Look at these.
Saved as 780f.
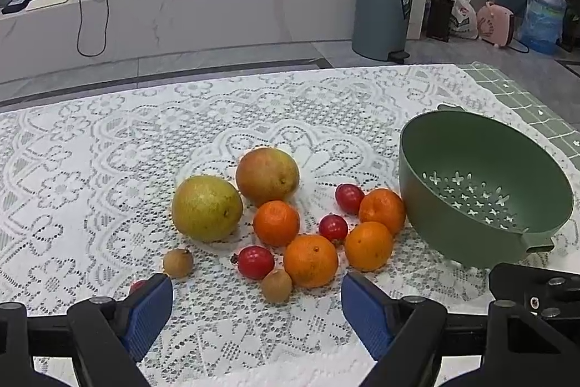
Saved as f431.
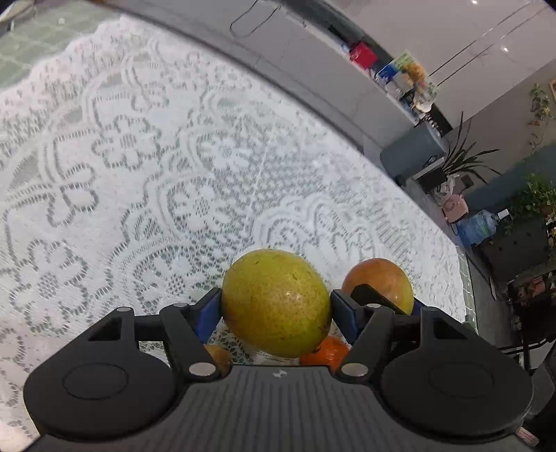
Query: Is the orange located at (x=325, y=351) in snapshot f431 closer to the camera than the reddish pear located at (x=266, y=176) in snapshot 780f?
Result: yes
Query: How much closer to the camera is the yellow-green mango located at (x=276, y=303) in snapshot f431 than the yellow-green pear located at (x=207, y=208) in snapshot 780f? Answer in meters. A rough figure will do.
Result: 0.24 meters
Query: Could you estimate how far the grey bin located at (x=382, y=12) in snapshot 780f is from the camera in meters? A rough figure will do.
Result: 1.63 meters
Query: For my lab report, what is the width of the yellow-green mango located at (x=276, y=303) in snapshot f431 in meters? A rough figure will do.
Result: 0.06 meters
